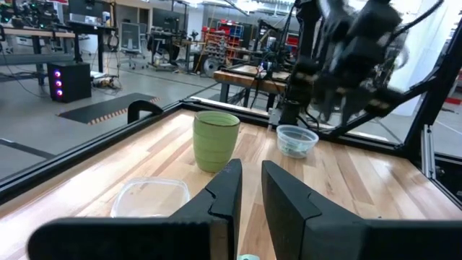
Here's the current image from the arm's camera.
Question: Please estimate how far the green cup near (216, 139) lies ahead of the gripper tips along its pointing axis. In cm, please. Answer in a sentence.
Answer: The green cup near (216, 139) lies ahead of the gripper tips, along the gripper axis, by 32.4 cm.

Question: How far sideways must you move the gripper to be aligned with the green cup near (216, 139)? In cm, please. Answer in a sentence.
Answer: The sideways correction needed to align the end effector with the green cup near (216, 139) is 4.3 cm left.

